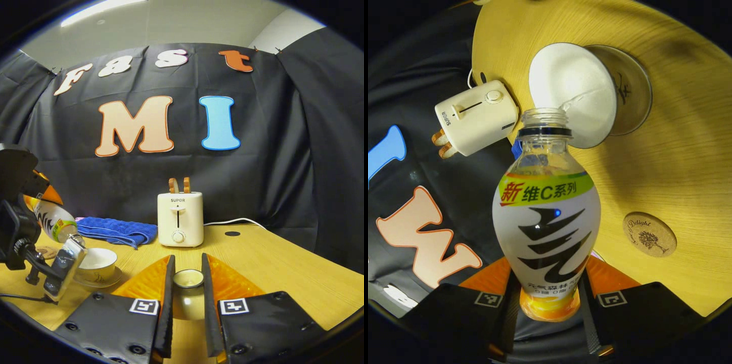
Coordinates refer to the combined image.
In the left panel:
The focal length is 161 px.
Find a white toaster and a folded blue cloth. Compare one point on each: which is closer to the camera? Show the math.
White toaster: pixel (180, 219), depth ≈ 45.7 cm
Folded blue cloth: pixel (116, 230), depth ≈ 52.4 cm
Comparison: 45.7 < 52.4
Closer: white toaster
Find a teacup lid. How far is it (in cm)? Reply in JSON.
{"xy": [188, 279], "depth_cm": 11.2}
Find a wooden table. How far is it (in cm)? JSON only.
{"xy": [296, 273], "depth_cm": 23.5}
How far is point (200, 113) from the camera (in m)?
0.702
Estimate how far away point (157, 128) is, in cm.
69.4
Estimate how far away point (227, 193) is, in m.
0.712
